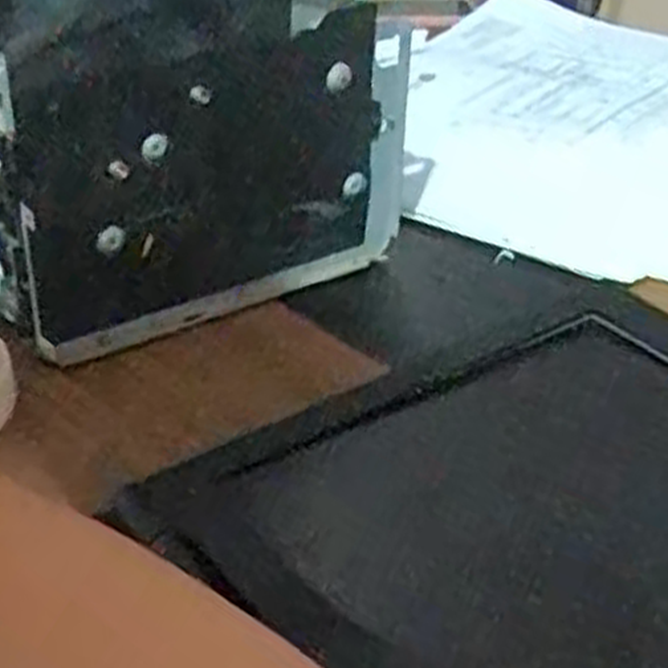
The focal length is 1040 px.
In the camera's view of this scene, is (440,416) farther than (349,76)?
No

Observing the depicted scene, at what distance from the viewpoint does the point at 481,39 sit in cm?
95.3

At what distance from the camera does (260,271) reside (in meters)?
0.543

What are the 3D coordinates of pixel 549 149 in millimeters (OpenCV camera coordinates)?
(156, -134, 759)

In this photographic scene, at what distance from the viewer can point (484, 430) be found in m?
0.417

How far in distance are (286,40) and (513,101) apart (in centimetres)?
35.7

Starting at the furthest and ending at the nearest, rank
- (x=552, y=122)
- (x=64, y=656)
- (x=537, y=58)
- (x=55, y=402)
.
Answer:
(x=537, y=58), (x=552, y=122), (x=55, y=402), (x=64, y=656)

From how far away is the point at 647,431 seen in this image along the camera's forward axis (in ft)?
1.369

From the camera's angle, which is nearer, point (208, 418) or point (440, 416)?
point (440, 416)

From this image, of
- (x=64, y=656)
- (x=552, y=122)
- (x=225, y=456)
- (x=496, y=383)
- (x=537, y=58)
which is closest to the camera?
(x=64, y=656)

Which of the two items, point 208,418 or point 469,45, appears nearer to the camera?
point 208,418

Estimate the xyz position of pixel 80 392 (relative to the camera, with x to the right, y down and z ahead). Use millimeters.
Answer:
(-118, 27, 481)

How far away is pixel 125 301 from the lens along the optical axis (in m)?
0.495

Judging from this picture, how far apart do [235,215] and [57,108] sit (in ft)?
0.364

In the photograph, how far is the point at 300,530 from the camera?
38.4cm

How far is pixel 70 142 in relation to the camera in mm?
446

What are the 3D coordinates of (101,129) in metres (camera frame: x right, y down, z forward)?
(-0.103, -0.090, 0.451)

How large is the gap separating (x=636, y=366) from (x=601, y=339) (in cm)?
2.2

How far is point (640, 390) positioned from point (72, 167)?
0.851 feet

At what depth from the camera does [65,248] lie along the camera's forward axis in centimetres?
46.7

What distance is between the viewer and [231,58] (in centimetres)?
47.7

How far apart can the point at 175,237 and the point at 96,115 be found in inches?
3.02

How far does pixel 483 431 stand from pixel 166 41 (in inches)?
8.52
